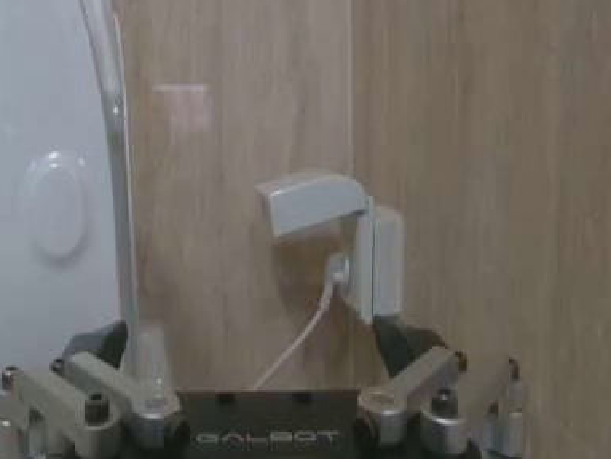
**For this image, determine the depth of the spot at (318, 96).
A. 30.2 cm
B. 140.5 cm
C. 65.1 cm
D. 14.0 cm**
C.

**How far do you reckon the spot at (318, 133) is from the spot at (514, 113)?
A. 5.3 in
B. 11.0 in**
B.

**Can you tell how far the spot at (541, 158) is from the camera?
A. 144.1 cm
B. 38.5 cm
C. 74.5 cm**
B.

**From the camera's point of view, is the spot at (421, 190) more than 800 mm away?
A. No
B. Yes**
A.

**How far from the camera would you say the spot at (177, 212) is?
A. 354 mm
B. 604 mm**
B.

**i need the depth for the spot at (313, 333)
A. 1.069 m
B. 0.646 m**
B.

